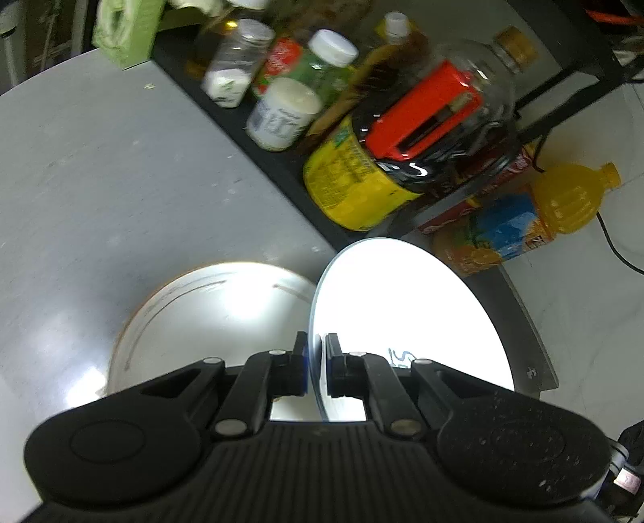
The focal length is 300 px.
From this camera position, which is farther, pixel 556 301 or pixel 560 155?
pixel 556 301

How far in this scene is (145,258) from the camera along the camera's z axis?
0.194 metres

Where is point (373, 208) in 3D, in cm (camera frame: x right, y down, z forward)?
(4.4, -5.1, 24.8)

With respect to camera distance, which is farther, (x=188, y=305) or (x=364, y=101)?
(x=364, y=101)

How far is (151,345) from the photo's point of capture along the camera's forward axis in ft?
0.524

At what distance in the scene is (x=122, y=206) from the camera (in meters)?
0.193

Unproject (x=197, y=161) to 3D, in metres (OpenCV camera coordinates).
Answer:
(-0.112, -0.096, 0.242)

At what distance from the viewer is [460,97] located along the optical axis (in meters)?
0.160

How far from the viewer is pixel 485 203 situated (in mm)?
329

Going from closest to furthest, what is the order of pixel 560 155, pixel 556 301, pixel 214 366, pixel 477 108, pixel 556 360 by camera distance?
pixel 214 366
pixel 477 108
pixel 560 155
pixel 556 301
pixel 556 360

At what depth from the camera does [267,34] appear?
20.7cm

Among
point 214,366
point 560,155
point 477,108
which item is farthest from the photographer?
point 560,155

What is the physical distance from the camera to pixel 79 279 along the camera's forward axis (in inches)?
6.31

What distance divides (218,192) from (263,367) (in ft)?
0.641

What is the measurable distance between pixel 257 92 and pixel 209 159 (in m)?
0.097

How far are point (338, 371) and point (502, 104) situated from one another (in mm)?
207

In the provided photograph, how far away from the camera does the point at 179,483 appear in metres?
0.040

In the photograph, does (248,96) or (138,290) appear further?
(248,96)

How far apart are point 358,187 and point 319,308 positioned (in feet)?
0.396

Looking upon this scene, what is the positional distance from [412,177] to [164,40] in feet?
1.072

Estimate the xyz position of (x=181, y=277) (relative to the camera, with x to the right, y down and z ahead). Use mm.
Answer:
(-88, 6, 175)

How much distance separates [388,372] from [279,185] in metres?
0.226

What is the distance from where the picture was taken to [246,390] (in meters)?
0.076
